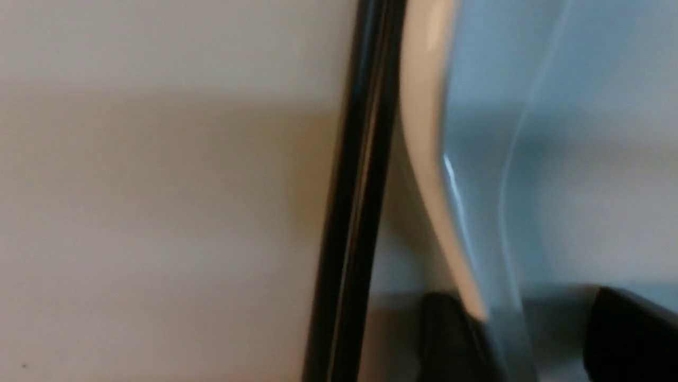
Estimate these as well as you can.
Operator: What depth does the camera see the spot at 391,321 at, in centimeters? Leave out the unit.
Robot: 12
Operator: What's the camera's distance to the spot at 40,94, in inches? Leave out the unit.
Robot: 4
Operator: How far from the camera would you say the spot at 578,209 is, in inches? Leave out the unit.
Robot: 5
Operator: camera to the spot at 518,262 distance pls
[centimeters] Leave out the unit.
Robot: 12
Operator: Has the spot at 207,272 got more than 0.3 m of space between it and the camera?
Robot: nope
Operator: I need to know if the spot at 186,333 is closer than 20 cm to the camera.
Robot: yep
